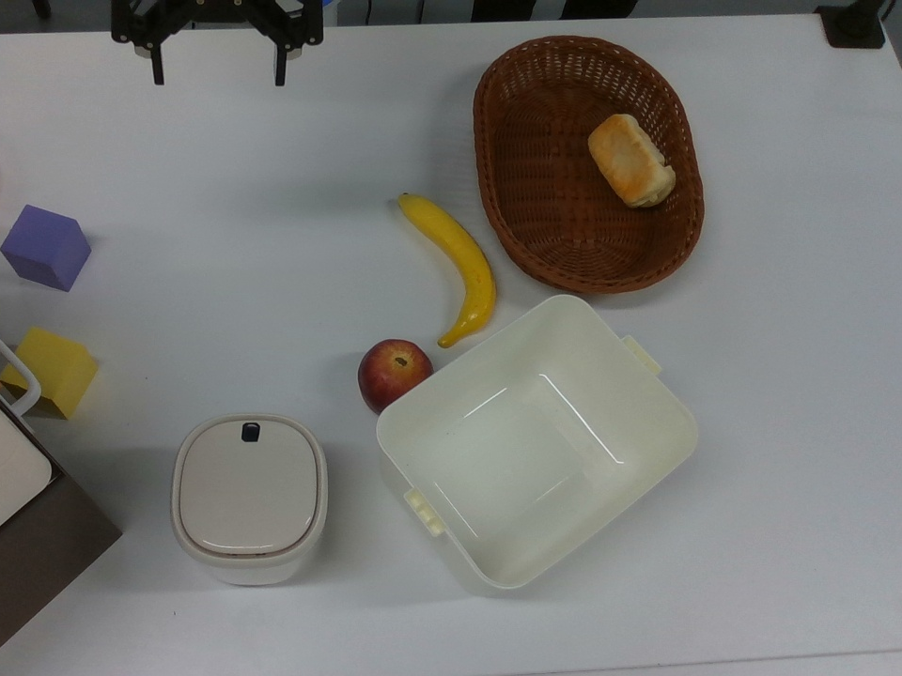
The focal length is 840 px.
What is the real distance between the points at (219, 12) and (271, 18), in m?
0.04
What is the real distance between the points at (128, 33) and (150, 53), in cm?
2.5
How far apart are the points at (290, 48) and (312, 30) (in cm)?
2.3
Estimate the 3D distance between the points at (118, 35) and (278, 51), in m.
0.12
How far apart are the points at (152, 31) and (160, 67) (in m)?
0.04
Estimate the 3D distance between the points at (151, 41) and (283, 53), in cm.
9.6
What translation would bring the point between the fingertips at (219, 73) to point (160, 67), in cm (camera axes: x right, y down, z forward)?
-4.1, 0.2, -2.2
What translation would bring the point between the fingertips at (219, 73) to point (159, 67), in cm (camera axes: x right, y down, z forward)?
-4.2, 0.2, -2.2
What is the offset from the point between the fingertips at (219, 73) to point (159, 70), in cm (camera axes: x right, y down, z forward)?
-4.1, 0.6, -2.4
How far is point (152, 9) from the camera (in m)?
0.60
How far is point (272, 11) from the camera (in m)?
0.60
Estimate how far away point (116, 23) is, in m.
0.58
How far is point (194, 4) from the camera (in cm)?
56.4
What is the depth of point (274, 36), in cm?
60.6
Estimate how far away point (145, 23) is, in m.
0.60
